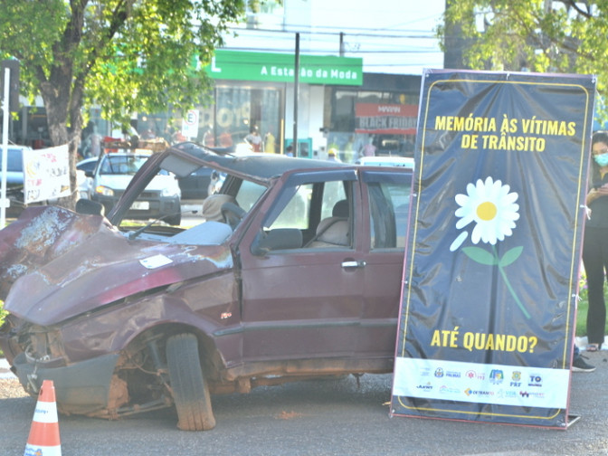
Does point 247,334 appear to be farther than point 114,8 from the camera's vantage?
No

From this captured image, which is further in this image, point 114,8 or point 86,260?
point 114,8

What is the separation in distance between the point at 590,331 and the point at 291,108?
2977 cm

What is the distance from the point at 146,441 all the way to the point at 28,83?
1089cm

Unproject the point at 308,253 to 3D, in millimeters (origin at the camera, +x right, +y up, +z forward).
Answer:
(33, -173, 6508)

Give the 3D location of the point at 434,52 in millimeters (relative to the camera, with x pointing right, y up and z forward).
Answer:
(5386, 7213, 39989)

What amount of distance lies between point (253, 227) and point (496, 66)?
1192 cm

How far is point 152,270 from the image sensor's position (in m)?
5.83

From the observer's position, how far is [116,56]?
1598 centimetres

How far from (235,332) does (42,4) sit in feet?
29.5

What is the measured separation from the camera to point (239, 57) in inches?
1408

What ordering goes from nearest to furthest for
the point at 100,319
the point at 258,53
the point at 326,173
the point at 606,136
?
the point at 100,319 < the point at 326,173 < the point at 606,136 < the point at 258,53

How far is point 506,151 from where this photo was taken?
648cm

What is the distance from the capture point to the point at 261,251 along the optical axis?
6288 mm

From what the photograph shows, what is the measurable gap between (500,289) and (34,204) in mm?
16763

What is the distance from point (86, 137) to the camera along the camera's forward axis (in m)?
36.0

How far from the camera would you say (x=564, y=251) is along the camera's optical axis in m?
6.46

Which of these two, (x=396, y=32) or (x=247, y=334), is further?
(x=396, y=32)

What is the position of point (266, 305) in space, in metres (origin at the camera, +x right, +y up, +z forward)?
(-0.24, -0.50, 6.28)

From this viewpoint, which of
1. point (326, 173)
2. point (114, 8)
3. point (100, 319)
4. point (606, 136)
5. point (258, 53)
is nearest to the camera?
point (100, 319)

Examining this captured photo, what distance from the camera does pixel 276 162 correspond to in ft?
23.0

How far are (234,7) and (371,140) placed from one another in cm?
2469

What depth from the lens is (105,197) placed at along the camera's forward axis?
22436mm
